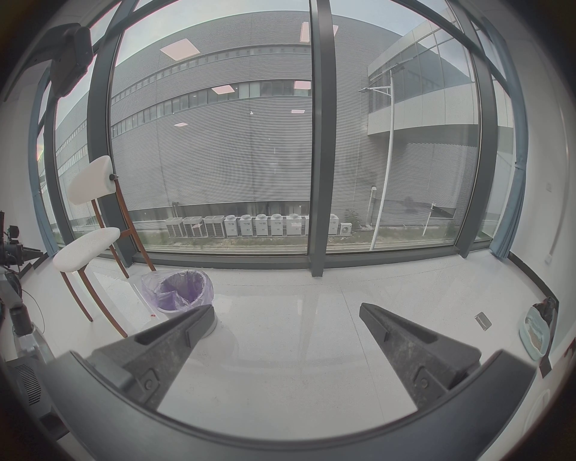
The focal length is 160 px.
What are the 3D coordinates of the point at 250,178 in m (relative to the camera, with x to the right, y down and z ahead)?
(-0.198, -0.284, 0.814)

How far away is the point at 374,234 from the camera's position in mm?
980

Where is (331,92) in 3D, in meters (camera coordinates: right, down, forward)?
(0.181, -0.567, 0.498)

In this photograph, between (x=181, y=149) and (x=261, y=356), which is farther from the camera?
(x=181, y=149)

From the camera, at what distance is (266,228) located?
37.13 inches

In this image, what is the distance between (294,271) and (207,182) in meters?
0.75

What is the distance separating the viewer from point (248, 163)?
779mm

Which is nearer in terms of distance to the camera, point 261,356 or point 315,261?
point 261,356

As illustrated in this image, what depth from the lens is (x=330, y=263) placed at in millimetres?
975

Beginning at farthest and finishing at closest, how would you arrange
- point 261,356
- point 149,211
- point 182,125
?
point 149,211 → point 182,125 → point 261,356

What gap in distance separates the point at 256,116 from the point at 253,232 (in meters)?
0.66

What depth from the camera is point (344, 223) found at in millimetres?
944

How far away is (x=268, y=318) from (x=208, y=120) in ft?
3.43

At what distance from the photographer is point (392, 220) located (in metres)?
0.94

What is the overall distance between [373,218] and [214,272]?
1093 millimetres

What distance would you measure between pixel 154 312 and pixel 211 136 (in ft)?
3.25

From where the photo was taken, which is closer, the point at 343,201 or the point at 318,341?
the point at 318,341

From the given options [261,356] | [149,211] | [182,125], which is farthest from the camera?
[149,211]

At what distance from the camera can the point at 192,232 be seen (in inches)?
37.23

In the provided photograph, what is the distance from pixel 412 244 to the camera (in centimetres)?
103.7

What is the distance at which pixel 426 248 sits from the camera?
1.05 meters

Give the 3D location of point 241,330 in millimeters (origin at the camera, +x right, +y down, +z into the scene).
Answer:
(-201, 439, 606)

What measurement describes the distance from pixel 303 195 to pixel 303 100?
503 mm
